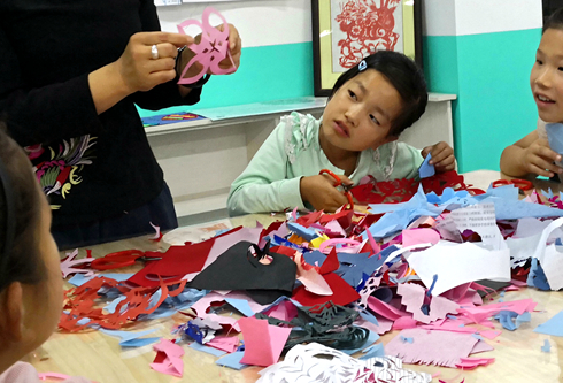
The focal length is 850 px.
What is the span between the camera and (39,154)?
1597mm

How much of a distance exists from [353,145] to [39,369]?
1172 millimetres

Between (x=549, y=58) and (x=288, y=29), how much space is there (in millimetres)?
2164

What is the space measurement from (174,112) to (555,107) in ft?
6.54

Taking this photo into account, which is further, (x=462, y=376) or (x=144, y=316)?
(x=144, y=316)

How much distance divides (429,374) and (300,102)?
2961 mm

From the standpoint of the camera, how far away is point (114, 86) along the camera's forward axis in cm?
153

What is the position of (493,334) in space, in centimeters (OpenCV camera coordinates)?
(29, 19, 114)

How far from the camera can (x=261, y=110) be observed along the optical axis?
3743 mm

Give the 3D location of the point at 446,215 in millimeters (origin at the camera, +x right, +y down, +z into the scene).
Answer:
(303, 45, 1547)

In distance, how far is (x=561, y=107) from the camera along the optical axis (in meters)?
2.08

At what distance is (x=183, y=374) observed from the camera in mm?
1114

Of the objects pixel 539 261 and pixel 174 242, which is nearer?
pixel 539 261

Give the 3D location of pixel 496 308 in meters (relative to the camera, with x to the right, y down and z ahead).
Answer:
(0.31, 0.17, 1.22)

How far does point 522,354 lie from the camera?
106 centimetres

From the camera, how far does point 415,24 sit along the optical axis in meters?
4.02

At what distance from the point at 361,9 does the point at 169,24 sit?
0.94 m

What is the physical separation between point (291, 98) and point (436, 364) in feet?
10.4

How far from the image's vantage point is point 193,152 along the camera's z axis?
12.6 ft

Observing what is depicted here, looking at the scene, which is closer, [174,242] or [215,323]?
[215,323]

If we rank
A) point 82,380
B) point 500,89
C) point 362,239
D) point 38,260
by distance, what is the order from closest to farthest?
point 38,260 < point 82,380 < point 362,239 < point 500,89

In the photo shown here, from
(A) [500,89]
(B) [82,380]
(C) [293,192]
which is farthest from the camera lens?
(A) [500,89]

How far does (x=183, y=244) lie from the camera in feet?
5.46
